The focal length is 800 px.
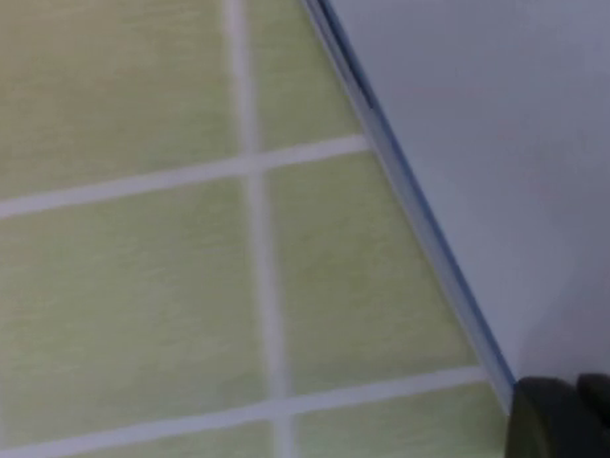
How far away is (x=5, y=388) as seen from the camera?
0.155m

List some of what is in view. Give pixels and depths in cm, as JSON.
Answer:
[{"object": "tablecloth", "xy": [106, 278], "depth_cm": 15.5}]

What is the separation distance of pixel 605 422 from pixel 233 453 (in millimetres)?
76

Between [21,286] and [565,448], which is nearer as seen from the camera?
[565,448]

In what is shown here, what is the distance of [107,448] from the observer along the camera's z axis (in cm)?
15.5

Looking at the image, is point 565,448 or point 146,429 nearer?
point 565,448

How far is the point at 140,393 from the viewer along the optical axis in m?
0.154

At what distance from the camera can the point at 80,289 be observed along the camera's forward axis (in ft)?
0.508

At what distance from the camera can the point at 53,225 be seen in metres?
0.155

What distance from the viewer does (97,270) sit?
155mm

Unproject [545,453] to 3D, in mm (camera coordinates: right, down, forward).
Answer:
(28, 26, 95)

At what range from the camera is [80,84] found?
0.508ft

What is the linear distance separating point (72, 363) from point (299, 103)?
0.221 ft

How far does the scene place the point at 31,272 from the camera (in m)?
0.155

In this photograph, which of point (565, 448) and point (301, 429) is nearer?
point (565, 448)

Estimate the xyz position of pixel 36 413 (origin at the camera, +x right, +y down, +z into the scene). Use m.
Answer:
(-0.053, 0.036, 0.155)
